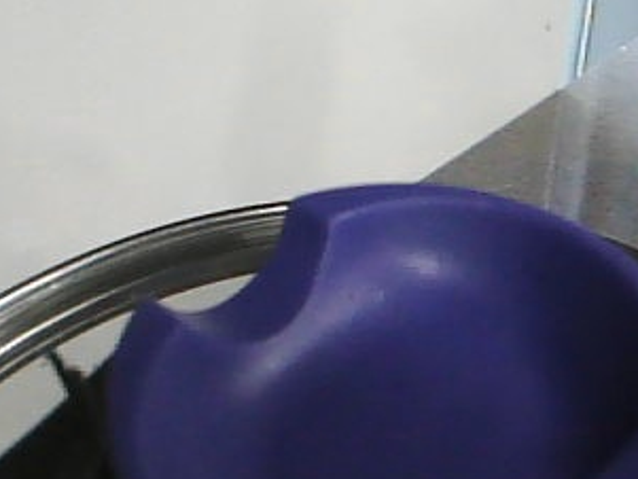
Say the depth of the blue-purple knob located at (397, 422). In centimetres, please. Just the number.
Answer: 10.9
Could you tell me how far apart the spot at (174, 274) and the spot at (454, 293) really are (centimetres)? Just the number.
Answer: 9.5
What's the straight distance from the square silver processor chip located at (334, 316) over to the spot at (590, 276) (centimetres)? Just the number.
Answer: Square silver processor chip not found
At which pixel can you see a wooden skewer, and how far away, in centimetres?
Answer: Not in frame
